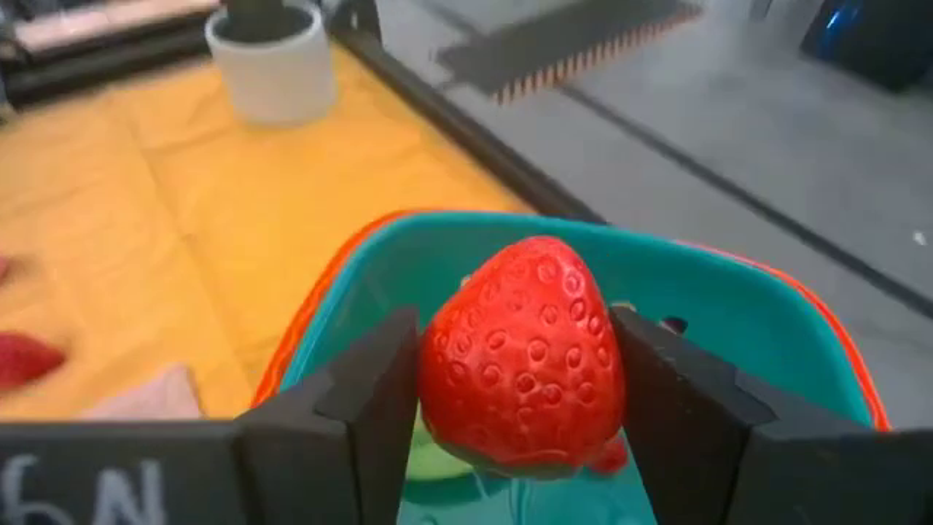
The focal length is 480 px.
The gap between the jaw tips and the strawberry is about 2.1 centimeters.
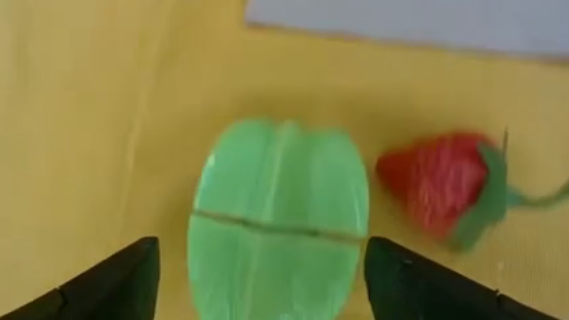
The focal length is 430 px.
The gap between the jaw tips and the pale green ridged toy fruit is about 0.4 centimeters.
